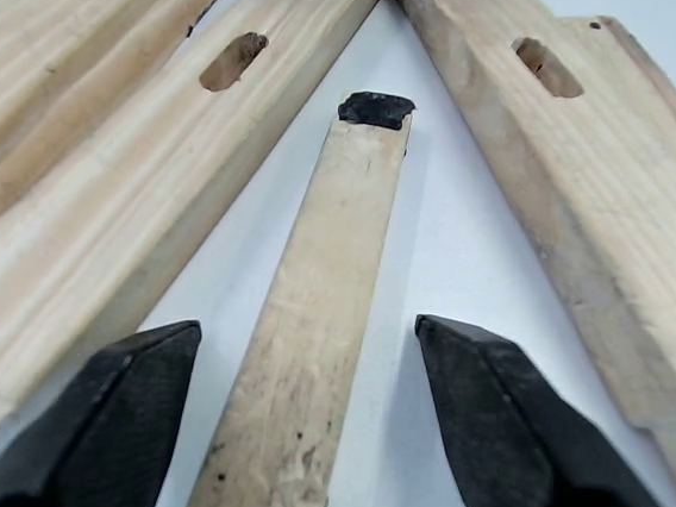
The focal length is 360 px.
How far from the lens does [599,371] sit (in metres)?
0.100

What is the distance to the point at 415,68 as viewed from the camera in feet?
0.558

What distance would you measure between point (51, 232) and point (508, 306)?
0.130 metres

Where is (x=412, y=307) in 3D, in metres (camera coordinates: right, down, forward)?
(0.023, 0.017, 0.111)

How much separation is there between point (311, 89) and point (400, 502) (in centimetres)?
14.7

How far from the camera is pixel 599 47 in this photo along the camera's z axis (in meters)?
0.146

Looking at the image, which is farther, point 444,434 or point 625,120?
point 625,120

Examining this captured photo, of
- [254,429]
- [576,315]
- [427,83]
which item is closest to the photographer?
[254,429]

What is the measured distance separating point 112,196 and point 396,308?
0.289 feet

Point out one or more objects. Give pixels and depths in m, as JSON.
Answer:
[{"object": "short crossbar", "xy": [314, 306], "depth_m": 0.093}]

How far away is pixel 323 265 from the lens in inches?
3.93

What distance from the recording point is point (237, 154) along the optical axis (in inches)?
4.54

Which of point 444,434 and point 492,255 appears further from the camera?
point 492,255

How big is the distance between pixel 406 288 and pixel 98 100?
12.8 cm

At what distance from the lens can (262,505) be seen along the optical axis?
0.068 metres

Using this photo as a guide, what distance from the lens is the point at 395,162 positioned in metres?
0.121

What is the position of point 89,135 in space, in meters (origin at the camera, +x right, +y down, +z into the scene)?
(-0.087, -0.042, 0.128)

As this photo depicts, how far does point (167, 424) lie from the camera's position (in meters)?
0.072
